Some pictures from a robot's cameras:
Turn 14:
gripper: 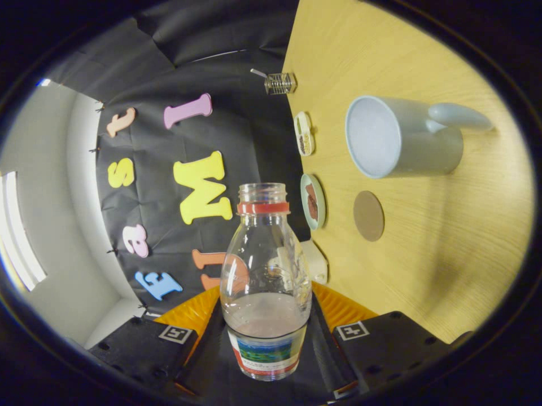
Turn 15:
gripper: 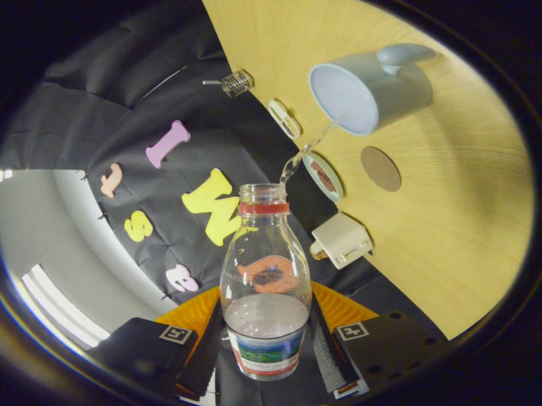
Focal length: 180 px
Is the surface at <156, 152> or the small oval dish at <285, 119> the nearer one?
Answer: the small oval dish at <285, 119>
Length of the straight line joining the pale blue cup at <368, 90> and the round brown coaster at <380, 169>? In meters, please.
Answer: approximately 0.227 m
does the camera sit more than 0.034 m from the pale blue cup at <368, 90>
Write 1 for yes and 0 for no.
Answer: 1
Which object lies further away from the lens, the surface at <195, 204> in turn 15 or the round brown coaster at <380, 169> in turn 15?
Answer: the surface at <195, 204> in turn 15
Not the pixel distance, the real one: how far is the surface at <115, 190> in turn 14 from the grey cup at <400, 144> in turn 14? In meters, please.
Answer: approximately 1.326 m
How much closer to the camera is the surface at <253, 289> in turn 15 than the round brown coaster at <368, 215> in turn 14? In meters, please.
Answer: 0.191 m
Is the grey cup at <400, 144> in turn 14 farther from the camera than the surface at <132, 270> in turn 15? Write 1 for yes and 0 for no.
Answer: 0
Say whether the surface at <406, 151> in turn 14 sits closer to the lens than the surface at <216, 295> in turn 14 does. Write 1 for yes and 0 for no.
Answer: 1
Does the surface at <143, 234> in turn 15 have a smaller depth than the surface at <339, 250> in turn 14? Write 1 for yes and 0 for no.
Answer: 0
